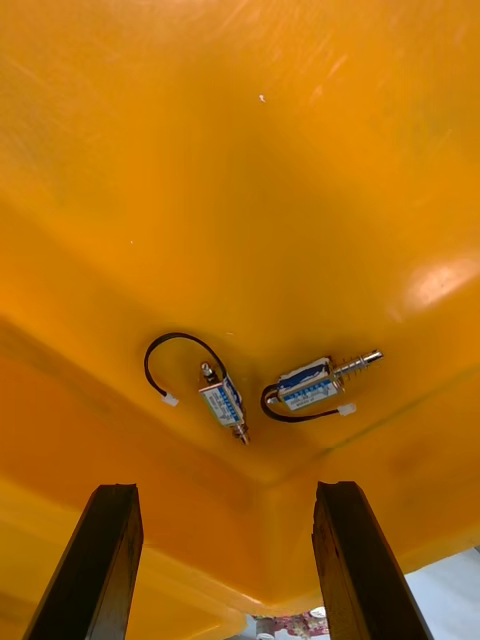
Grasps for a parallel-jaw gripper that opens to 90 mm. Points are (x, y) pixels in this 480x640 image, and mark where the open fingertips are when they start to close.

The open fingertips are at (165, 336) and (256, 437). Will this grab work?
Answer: No

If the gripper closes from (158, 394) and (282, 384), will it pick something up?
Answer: No

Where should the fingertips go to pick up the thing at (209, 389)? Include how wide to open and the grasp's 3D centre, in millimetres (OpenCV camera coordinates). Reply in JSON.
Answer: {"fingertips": [[187, 400], [254, 375]], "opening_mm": 39, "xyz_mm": [-5, 41, 204]}

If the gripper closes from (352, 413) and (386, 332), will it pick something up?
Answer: No

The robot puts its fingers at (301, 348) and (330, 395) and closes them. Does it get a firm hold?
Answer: Yes

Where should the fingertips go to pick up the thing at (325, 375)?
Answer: [[302, 330], [335, 407]]

